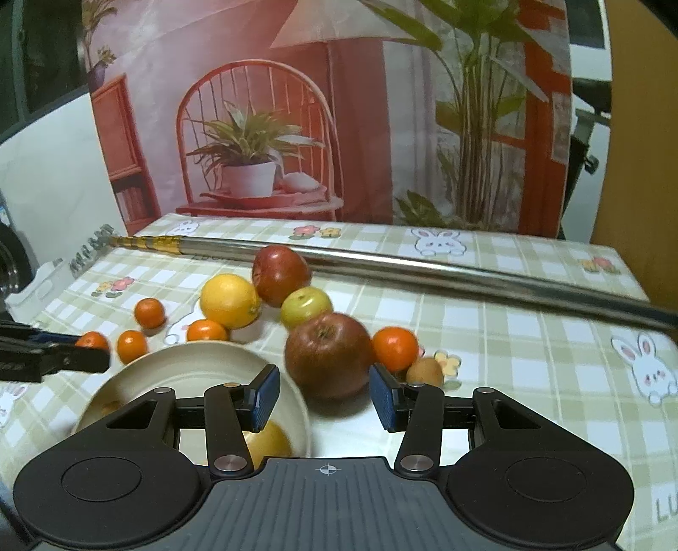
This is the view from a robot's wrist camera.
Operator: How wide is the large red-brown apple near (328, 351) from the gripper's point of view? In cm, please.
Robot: approximately 6.1 centimetres
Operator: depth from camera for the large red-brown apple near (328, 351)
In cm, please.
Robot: approximately 20.8 centimetres
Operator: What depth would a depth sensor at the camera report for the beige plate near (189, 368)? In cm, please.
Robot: approximately 25.6 centimetres
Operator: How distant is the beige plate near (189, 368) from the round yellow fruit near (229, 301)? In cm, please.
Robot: approximately 7.1 centimetres
